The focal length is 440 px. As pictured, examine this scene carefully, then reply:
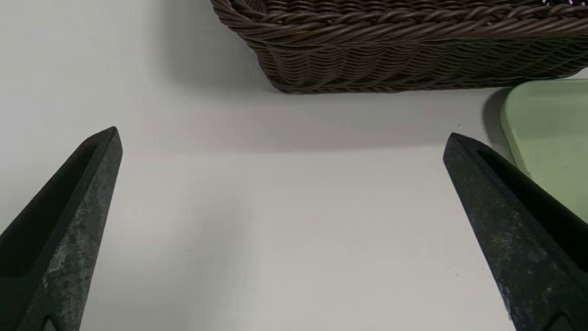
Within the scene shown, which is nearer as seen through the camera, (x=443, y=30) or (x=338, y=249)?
(x=443, y=30)

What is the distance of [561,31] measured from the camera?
0.789 ft

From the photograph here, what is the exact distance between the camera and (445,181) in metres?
0.300

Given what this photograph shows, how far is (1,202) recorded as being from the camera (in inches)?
10.68

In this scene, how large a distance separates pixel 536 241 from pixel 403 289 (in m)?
0.183

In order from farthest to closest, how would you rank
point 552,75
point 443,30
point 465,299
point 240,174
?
point 552,75
point 240,174
point 465,299
point 443,30

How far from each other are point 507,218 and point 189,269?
7.87 inches

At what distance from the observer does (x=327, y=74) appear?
29.4cm

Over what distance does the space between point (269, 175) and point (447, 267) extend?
0.122 metres

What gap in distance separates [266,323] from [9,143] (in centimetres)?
22.2

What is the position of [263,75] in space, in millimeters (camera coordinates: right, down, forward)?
(-24, -70, 336)

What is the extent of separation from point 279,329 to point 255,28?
165 mm

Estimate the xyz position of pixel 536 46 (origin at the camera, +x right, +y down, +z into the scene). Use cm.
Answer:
(14.5, -7.2, 27.6)

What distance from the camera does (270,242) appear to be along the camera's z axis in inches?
10.64

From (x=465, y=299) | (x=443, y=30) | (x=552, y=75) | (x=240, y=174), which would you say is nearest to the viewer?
(x=443, y=30)

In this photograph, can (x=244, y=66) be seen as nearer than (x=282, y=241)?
No

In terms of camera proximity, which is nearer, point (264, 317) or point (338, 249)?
point (264, 317)

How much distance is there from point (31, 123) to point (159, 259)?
149 millimetres

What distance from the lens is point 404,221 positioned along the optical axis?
0.283 meters

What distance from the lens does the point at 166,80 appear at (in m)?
0.330

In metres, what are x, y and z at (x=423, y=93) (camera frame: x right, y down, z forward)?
(0.095, -0.054, 0.336)

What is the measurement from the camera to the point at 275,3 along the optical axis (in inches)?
13.94

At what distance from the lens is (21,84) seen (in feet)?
1.050
